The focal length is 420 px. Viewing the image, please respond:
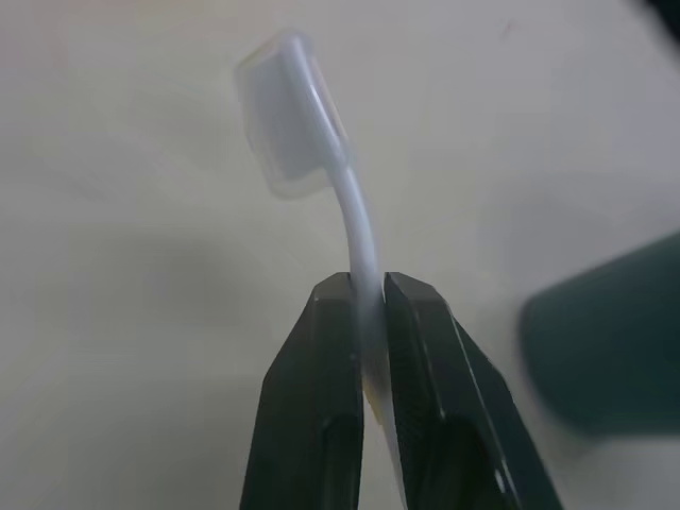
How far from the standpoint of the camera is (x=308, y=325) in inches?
2.74

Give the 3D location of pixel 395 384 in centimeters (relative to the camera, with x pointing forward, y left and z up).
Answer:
(7.5, -1.0, -2.3)

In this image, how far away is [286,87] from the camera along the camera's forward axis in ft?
0.316

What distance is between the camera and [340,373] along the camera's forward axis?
0.200 feet

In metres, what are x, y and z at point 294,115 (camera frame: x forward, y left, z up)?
(0.097, 0.010, 0.033)

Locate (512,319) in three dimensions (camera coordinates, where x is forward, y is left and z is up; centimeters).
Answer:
(19.5, -8.1, -2.9)

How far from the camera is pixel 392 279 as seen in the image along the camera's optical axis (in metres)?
0.083

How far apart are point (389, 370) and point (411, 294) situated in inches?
0.60

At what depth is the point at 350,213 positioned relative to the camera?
0.299 ft

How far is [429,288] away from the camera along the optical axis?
0.263ft

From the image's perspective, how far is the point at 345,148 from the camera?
3.75 inches

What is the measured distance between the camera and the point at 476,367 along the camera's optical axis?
0.064m

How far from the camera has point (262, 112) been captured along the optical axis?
103mm
